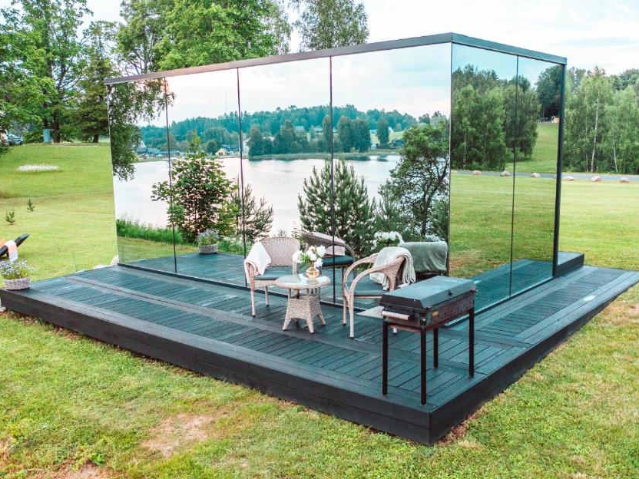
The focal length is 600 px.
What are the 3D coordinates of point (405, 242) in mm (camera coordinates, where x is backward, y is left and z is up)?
(-6274, -896, -28)

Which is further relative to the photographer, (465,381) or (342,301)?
(342,301)

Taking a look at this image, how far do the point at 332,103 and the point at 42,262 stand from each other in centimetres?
843

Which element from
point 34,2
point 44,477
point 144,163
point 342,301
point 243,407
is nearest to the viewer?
point 44,477

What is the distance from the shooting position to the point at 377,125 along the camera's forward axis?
6.22 meters

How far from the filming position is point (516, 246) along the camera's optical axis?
725 cm

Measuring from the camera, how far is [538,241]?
778 cm

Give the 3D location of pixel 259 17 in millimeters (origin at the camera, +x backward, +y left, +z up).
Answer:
(-24524, 2461, 9066)

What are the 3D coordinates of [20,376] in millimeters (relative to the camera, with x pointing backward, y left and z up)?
(-5951, 2980, -1365)

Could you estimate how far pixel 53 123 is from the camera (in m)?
35.6

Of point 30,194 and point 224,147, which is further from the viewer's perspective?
point 30,194

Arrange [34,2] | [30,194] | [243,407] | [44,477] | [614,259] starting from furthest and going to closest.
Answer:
[34,2], [30,194], [614,259], [243,407], [44,477]

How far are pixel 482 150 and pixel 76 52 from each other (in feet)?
106

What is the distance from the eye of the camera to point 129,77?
28.0 feet

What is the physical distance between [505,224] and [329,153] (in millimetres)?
2217

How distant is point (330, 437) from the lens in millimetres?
4424

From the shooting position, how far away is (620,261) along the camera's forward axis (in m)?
10.5

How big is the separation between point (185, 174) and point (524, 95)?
14.4ft

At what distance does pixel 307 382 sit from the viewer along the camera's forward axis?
16.1 ft

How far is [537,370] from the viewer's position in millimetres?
5542

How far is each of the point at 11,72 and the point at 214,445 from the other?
2365 cm

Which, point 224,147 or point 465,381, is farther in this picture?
point 224,147

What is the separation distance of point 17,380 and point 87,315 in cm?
123
